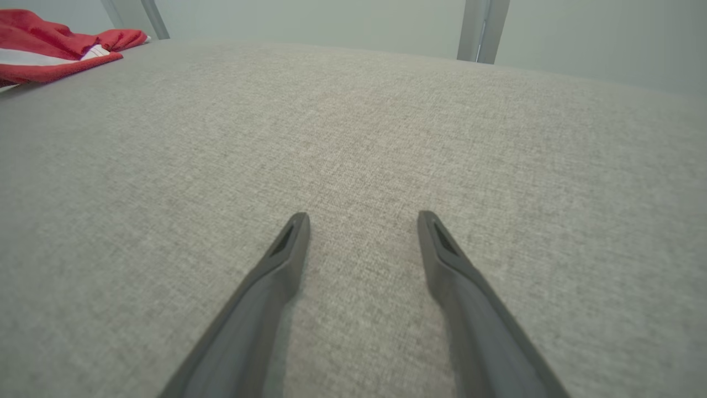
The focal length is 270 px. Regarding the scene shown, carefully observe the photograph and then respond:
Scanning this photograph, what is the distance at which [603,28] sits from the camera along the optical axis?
1.327 ft

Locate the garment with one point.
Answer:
(50, 50)

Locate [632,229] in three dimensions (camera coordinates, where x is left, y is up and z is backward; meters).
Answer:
(-0.102, -0.011, -0.094)

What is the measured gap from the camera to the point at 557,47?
1.482 ft

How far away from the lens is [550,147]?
130mm

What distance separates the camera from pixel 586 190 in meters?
0.109

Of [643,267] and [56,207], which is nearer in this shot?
[643,267]

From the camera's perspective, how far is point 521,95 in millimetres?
171

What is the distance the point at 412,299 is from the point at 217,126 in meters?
0.152

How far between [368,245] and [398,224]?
0.58 inches

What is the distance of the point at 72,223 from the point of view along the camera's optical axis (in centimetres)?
12.1

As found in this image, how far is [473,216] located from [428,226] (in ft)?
0.077

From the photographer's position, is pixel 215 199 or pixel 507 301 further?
pixel 215 199

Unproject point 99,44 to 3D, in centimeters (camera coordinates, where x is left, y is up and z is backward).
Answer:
(33.6, 20.4, -34.3)

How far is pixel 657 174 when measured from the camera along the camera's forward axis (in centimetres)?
11.3

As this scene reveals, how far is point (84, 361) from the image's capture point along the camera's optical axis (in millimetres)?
80

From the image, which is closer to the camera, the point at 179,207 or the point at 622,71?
the point at 179,207

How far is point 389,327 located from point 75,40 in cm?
52.7
